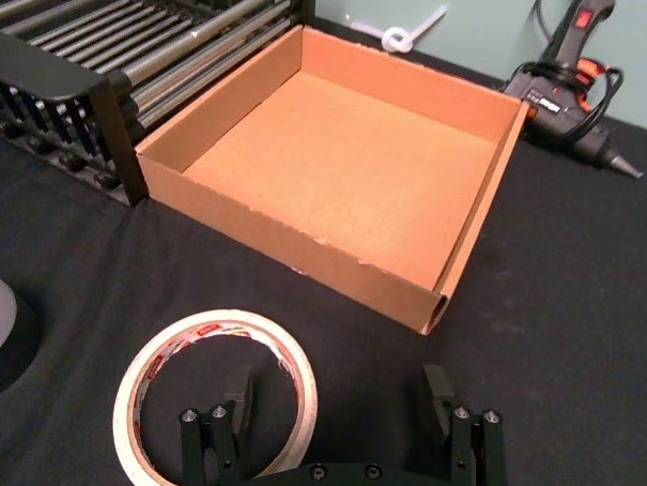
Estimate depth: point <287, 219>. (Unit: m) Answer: 0.274
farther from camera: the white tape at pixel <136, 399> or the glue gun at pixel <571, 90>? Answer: glue gun
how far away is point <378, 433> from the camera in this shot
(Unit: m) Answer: 0.195
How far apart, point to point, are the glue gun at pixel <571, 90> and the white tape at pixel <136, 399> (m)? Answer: 0.358
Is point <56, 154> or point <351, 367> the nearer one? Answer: point <351, 367>
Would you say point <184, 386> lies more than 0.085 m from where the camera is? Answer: Yes
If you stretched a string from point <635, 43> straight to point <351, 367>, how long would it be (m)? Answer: 0.344
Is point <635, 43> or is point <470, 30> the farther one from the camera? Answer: point <470, 30>
